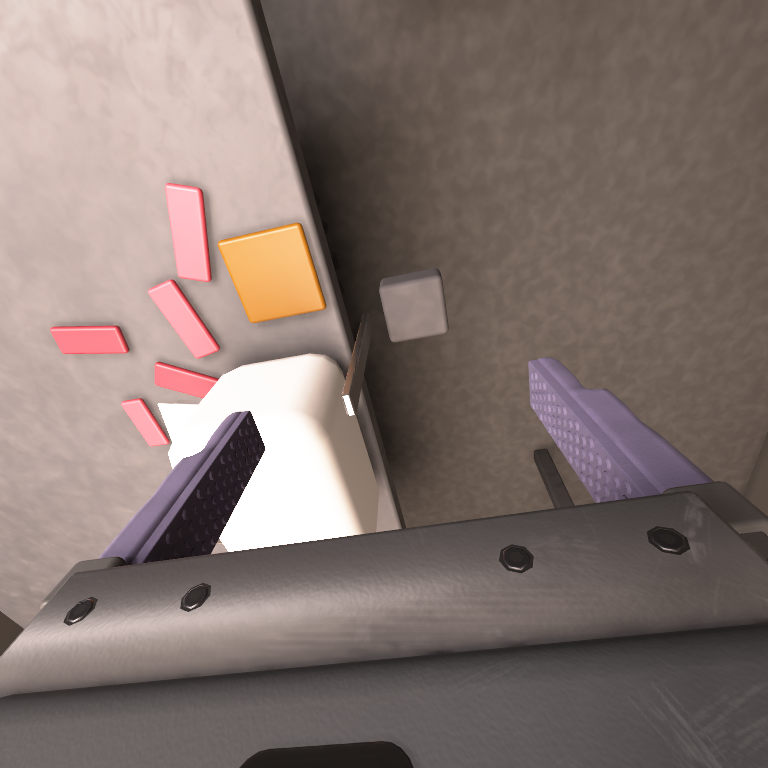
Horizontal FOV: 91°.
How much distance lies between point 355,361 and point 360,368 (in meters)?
0.011

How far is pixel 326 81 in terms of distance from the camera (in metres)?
1.019

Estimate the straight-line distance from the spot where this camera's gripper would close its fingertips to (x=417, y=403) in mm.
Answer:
1409

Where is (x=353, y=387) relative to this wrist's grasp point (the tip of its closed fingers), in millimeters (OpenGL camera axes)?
(-32, 6, -222)

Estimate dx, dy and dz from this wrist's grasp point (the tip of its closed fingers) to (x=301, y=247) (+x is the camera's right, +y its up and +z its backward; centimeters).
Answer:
(-11.9, 20.4, -38.5)

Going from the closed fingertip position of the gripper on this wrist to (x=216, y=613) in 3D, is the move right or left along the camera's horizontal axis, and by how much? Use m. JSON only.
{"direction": "left", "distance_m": 0.027}

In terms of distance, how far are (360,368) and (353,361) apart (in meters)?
0.012

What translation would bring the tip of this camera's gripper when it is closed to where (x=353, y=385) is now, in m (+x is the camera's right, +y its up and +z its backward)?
(-0.032, 0.008, -0.224)

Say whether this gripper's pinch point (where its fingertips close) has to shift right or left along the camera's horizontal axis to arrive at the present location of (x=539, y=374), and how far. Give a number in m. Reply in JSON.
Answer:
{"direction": "right", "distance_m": 0.052}

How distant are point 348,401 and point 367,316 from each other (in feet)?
0.670

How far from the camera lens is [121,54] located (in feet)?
1.461

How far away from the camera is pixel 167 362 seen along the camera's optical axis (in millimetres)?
664

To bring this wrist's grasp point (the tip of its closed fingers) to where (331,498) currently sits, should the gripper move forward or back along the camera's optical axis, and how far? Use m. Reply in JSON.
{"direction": "forward", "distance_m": 0.349}

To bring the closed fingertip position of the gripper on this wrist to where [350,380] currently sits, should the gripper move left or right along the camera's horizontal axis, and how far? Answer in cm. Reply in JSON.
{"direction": "left", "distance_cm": 3.6}

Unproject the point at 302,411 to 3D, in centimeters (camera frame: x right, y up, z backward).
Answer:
(-10.2, -3.4, -46.9)

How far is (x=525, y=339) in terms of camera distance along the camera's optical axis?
1.383 metres

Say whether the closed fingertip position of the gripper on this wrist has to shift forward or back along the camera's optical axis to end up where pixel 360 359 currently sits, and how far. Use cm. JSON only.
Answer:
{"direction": "forward", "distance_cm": 27.8}

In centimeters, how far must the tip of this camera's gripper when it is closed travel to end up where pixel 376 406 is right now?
142.1

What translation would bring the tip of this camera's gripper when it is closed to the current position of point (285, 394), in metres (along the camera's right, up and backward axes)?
(-0.132, -0.004, -0.346)

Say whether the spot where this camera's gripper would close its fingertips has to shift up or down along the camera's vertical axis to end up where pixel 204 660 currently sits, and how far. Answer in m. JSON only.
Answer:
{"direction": "down", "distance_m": 0.028}
